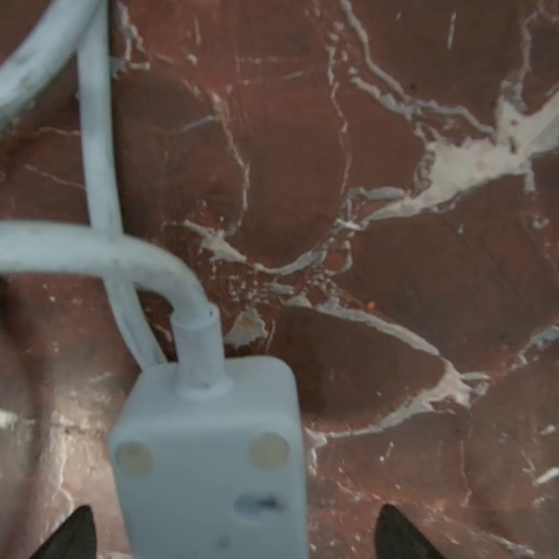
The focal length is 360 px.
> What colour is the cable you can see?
The cable is white.
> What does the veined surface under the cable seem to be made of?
Marble or similar stone
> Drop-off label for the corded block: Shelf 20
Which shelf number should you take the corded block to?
It should go to shelf 20.
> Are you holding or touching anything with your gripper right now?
No, the block with the cable is between my fingers, but there are visible gaps on both sides.
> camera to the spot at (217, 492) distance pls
Looks like 3.2 inches.
